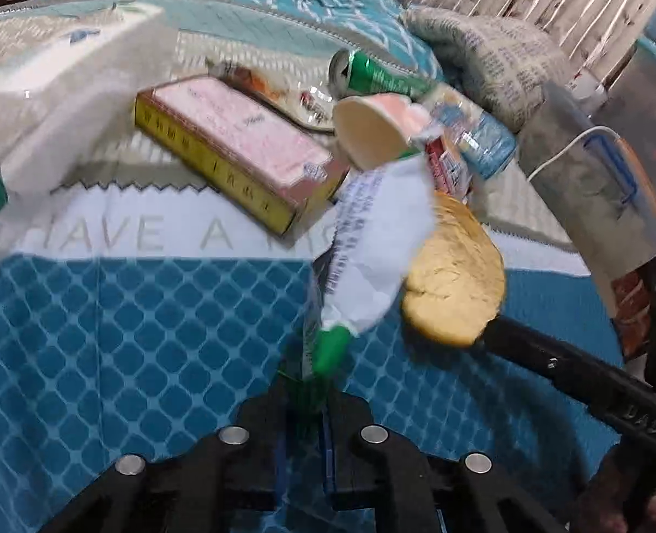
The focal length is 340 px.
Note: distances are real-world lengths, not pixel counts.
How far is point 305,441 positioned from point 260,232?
10.0cm

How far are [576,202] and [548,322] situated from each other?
506 millimetres

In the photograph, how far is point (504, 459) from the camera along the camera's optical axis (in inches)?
6.15

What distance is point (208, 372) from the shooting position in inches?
4.54

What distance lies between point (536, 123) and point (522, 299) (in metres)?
0.598

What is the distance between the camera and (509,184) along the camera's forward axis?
43.1cm

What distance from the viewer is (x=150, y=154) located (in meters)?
0.160

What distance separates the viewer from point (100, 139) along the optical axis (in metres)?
0.148

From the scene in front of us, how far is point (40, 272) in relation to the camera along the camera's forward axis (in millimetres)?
98

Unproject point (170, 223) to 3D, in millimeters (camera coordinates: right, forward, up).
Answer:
(-73, 143, 21)

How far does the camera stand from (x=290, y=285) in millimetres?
155

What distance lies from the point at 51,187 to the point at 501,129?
35.0 cm

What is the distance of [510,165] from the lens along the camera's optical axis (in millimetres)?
504

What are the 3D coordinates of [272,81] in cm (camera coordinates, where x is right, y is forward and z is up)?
(-4.1, 23.8, 15.0)

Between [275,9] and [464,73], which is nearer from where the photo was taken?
[275,9]

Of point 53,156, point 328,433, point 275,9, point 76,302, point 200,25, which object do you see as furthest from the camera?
point 275,9

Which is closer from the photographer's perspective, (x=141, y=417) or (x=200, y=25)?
(x=141, y=417)

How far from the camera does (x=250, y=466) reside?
0.067m

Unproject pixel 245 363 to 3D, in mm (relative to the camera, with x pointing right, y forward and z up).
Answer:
(-32, 124, -38)

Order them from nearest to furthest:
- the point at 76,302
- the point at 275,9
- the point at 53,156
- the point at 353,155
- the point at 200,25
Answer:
the point at 76,302 < the point at 53,156 < the point at 353,155 < the point at 200,25 < the point at 275,9

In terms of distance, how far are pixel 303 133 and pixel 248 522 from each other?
19.6 cm

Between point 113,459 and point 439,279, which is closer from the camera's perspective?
point 113,459

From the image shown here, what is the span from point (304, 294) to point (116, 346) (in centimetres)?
8.6
